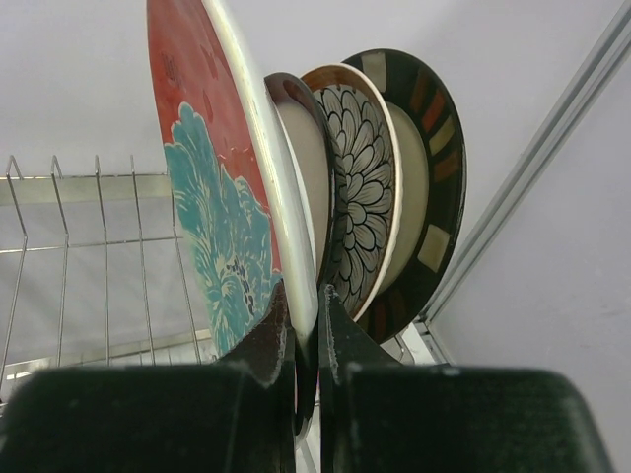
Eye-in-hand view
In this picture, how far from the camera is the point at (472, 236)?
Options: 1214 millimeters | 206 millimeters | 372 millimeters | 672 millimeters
672 millimeters
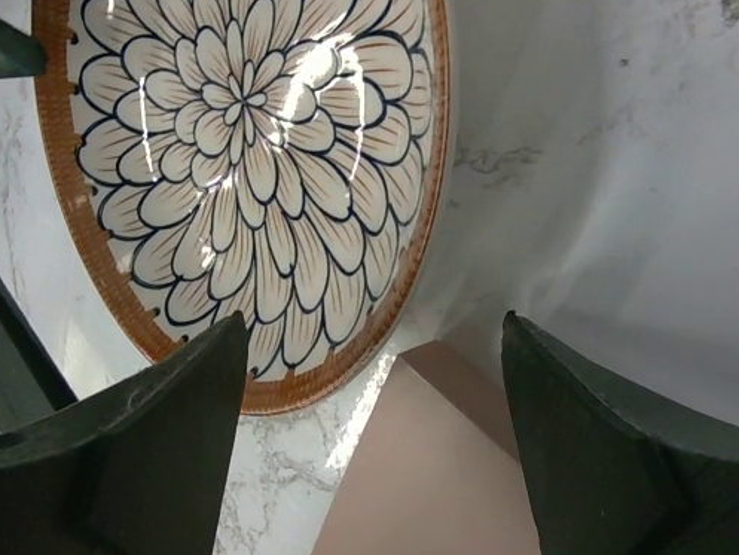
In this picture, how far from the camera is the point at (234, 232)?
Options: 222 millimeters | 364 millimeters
222 millimeters
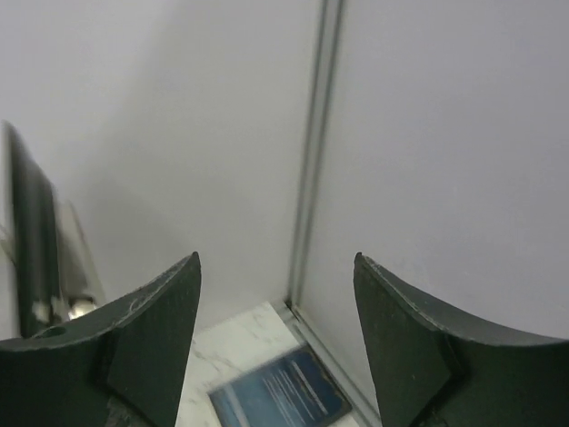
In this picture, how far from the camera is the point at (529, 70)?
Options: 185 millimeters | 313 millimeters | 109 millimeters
313 millimeters
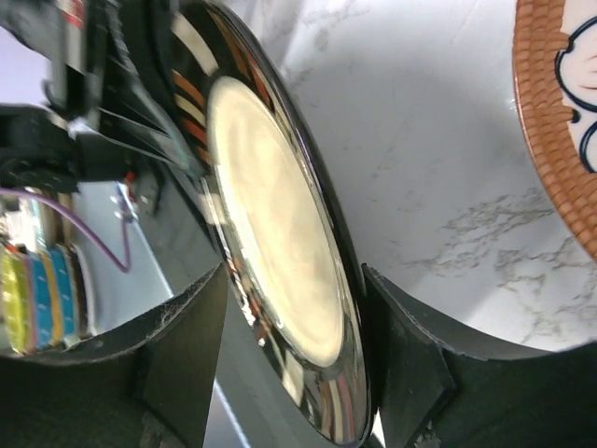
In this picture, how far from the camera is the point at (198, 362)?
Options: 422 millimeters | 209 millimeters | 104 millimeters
104 millimeters
